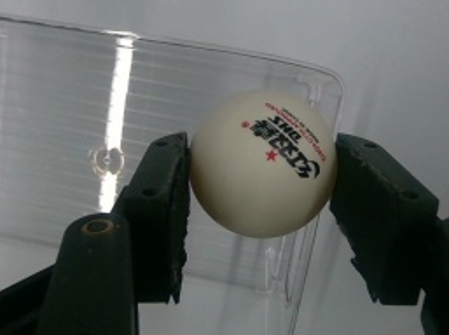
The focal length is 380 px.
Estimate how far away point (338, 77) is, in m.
0.240
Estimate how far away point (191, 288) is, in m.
0.280
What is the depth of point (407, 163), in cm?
24.6
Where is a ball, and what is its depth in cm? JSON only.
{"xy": [262, 156], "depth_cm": 8.2}
